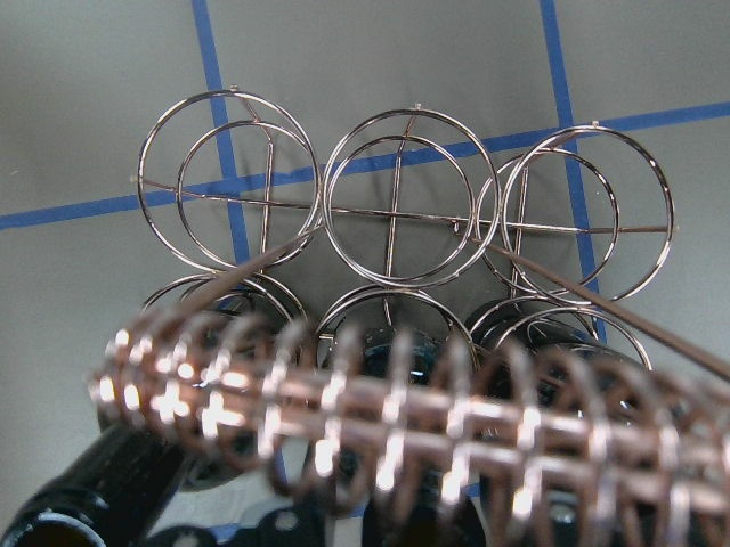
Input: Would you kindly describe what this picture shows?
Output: A copper-coloured wire rack with round holders and a coiled handle stands on a grey surface marked with blue lines, with dark, shiny objects below it.
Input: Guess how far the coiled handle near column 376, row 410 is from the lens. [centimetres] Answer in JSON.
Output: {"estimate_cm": 12.5}
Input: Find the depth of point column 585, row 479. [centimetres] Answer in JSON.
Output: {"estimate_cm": 11.4}
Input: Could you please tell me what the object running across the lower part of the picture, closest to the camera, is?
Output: It is a blurry, copper-coloured metal bar with wire coiled around it, which looks like a handle.
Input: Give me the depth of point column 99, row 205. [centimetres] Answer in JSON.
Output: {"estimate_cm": 35.9}
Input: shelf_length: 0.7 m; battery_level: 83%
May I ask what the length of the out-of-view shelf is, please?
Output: 0.7 m
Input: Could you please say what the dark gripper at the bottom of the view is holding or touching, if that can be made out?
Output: That can't be made out clearly.
